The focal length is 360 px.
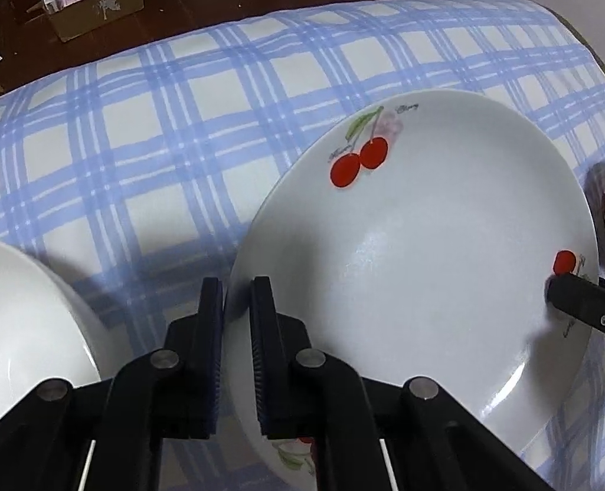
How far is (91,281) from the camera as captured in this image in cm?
15.1

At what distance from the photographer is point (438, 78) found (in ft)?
0.720

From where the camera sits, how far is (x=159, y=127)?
17.0 centimetres

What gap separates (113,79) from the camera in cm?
17.2

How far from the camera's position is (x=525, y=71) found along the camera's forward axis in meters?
0.248

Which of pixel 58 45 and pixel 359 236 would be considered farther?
pixel 58 45

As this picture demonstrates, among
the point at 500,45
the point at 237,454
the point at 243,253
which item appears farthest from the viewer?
the point at 500,45

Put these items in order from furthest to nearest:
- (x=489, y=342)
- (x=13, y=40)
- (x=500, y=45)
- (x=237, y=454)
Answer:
(x=13, y=40) → (x=500, y=45) → (x=489, y=342) → (x=237, y=454)

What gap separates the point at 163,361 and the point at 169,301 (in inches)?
3.34

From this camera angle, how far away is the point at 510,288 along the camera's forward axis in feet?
0.565

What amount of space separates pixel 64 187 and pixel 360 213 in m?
0.144

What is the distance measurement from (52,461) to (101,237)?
0.127 metres

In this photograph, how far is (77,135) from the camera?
0.516 feet

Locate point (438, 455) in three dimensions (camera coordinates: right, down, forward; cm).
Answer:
(2.8, 4.1, 5.9)

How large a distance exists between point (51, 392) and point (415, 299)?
150mm

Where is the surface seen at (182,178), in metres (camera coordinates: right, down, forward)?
(-0.059, -0.033, 0.169)

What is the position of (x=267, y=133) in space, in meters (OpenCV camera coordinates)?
(-0.018, -0.059, 0.186)

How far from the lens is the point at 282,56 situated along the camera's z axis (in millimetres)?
197

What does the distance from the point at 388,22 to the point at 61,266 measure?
26.2 centimetres

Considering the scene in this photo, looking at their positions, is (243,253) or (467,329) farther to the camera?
(467,329)

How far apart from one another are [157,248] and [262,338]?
0.301ft

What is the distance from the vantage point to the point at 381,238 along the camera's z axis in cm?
16.2

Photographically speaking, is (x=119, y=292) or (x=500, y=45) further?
(x=500, y=45)
